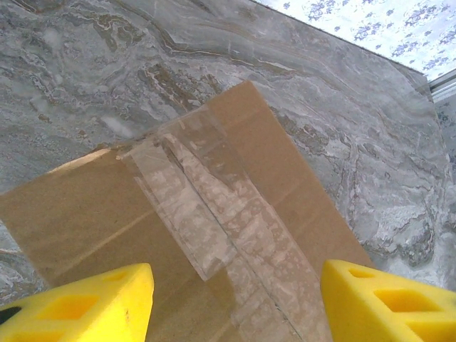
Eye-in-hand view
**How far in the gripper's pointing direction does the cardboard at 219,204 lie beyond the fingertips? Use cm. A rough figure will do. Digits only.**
4

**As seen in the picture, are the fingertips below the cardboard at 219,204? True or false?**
true

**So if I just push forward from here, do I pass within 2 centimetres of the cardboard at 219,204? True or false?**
true

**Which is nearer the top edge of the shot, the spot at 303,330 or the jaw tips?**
the jaw tips

